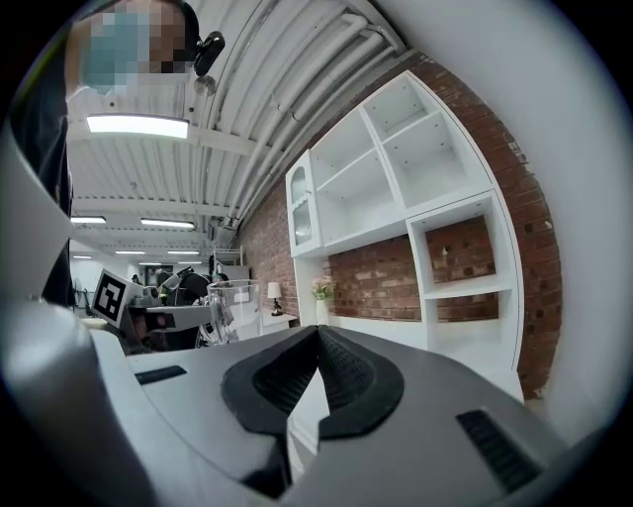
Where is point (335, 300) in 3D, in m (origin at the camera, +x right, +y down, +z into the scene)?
(0.135, 0.369, 1.104)

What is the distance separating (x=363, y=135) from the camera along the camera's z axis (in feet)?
2.437

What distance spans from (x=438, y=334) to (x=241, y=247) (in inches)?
142.98

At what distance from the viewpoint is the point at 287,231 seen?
1705 mm

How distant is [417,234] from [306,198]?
626 mm

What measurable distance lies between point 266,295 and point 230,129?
2.336 metres

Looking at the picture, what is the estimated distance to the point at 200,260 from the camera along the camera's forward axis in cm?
427.0

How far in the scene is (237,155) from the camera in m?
1.827

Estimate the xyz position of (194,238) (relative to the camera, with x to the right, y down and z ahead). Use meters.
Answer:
(-3.662, -0.415, 3.685)

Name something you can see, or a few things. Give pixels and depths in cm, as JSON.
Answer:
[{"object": "cup", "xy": [234, 309], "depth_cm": 17.3}]

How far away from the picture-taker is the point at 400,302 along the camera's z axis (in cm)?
73.3

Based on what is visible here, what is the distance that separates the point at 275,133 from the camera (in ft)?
5.218

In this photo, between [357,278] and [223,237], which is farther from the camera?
[223,237]

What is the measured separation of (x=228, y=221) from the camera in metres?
2.979

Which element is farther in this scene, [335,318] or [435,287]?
[335,318]

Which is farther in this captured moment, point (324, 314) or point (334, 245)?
point (324, 314)

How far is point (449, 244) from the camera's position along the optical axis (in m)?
0.556

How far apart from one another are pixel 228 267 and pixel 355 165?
2762 millimetres
